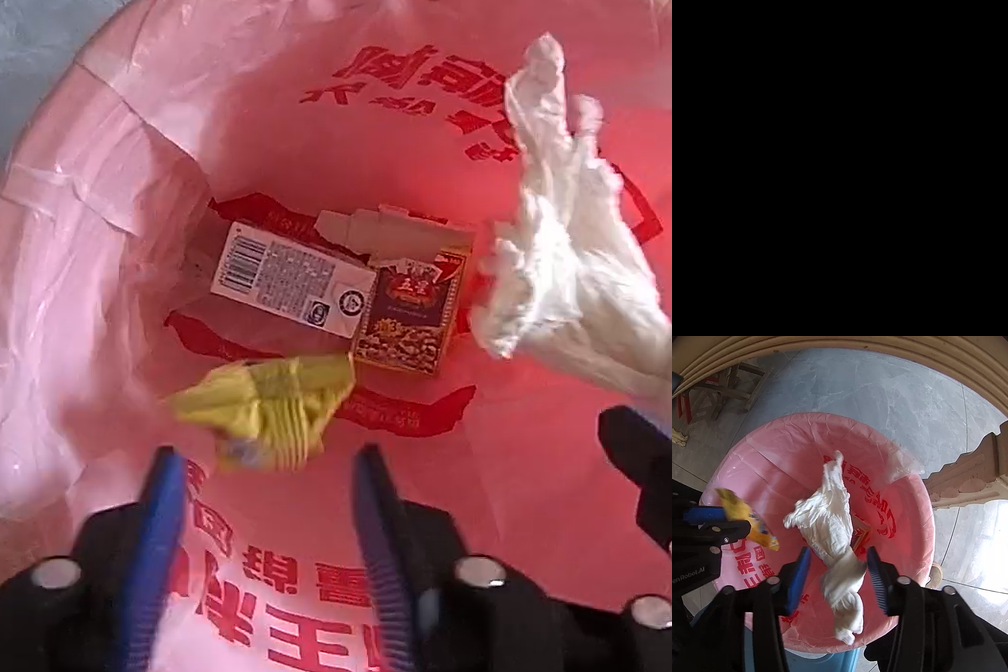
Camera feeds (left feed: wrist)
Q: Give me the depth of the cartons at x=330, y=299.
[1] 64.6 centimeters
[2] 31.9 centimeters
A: [2] 31.9 centimeters
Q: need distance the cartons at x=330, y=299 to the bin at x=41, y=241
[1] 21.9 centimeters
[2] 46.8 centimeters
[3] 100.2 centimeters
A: [1] 21.9 centimeters
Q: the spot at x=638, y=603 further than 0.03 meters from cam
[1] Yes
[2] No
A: [1] Yes
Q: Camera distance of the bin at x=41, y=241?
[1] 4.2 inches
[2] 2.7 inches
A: [1] 4.2 inches
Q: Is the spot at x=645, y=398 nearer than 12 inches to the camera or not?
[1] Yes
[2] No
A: [1] Yes
